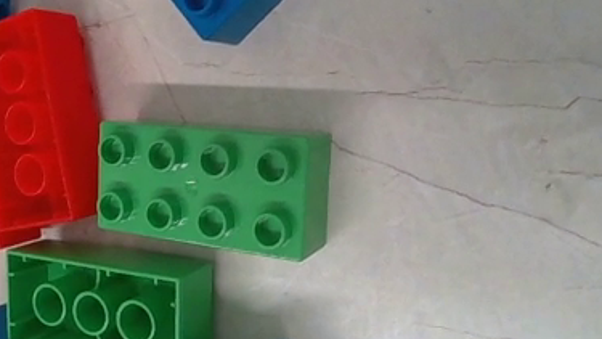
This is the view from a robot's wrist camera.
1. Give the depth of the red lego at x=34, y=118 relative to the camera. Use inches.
approximately 7.4 inches
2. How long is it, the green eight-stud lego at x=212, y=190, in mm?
approximately 65 millimetres
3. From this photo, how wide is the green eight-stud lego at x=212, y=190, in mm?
approximately 31 millimetres
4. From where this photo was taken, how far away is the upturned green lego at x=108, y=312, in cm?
approximately 18.1 centimetres
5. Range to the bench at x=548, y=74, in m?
approximately 0.146 metres
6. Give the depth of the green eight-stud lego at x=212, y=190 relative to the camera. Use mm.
approximately 167 millimetres
